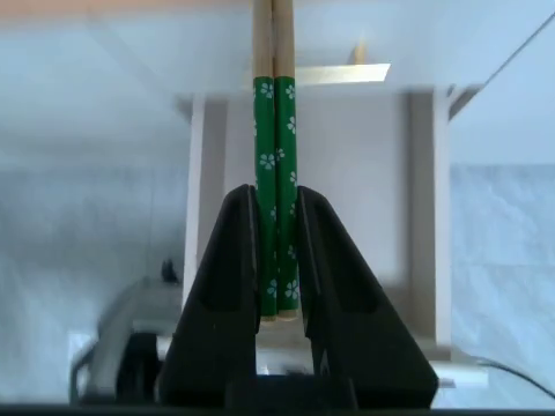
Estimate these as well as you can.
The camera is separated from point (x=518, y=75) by 49 centimetres.
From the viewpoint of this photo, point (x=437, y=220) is 51 centimetres away.
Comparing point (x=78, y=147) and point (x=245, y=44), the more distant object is point (x=78, y=147).
